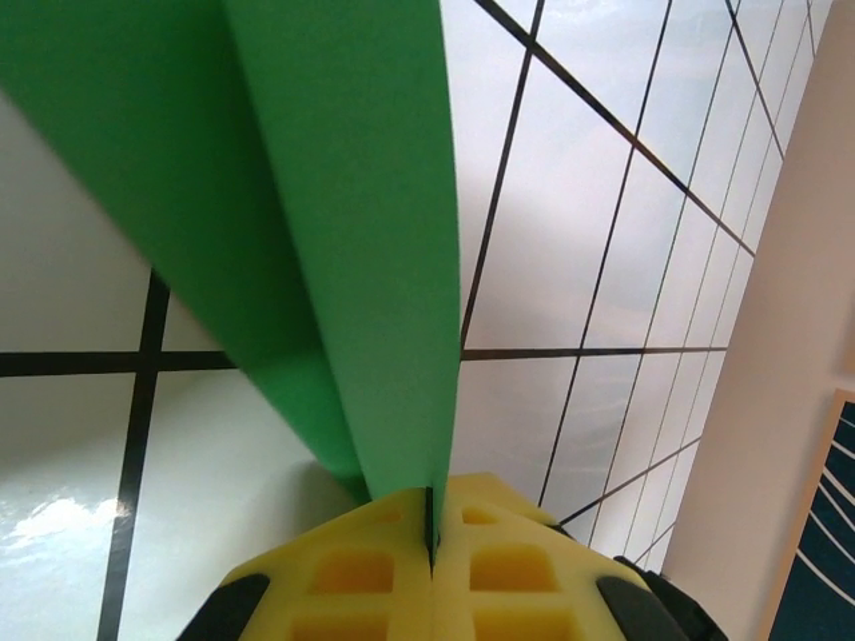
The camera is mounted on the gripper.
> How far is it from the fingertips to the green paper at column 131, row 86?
8.8 centimetres
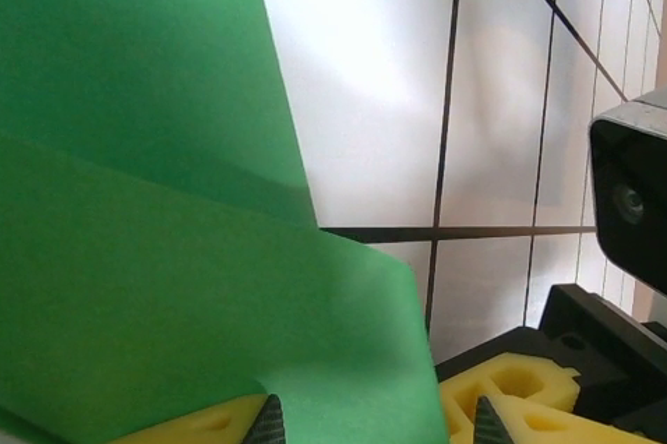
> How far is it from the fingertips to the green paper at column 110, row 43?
7.1 centimetres
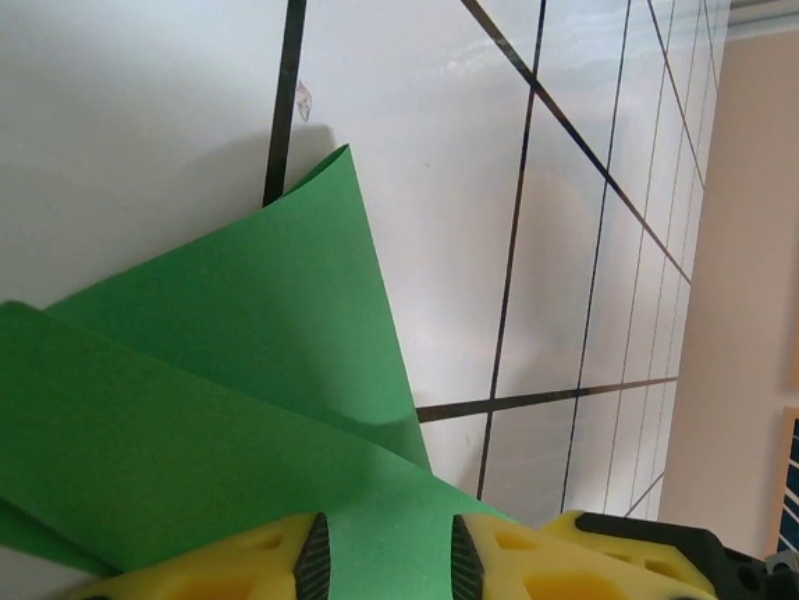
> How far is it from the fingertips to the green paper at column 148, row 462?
4.2 centimetres
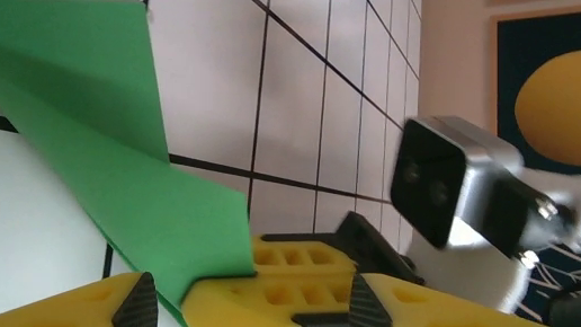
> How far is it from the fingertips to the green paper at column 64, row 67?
9.8 centimetres
